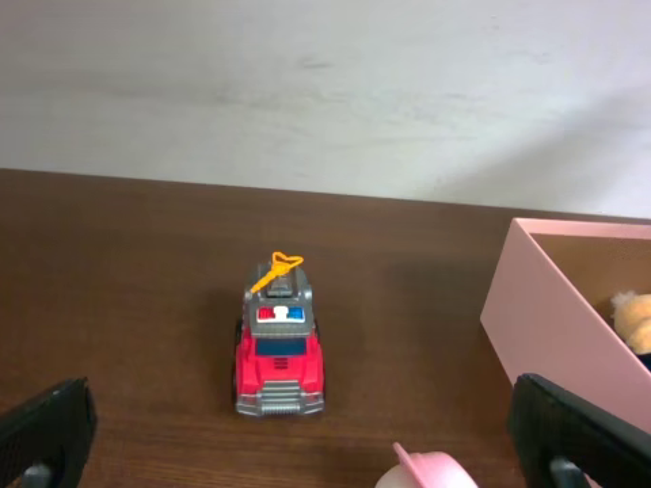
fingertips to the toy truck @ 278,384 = 19.1 cm.
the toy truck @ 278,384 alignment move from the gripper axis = Left 1.7 cm and down 12.9 cm.
